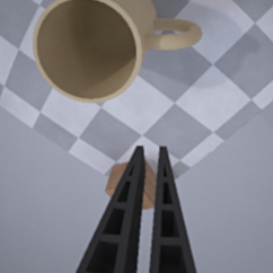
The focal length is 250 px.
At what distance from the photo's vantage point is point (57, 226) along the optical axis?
168.0 cm

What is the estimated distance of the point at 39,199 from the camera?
1.504 meters

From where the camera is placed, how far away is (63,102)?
27.6 centimetres

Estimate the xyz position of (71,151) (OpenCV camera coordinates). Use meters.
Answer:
(-0.084, 0.020, 0.321)

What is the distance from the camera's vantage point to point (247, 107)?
0.244 meters

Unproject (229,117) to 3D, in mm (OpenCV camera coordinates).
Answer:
(98, -19, 255)

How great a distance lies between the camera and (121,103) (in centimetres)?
26.5

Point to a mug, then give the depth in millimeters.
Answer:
(103, 41), 223 millimeters

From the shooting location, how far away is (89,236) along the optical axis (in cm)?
168.9

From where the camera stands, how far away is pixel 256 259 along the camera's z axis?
1.655 meters

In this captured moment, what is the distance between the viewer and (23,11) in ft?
0.714
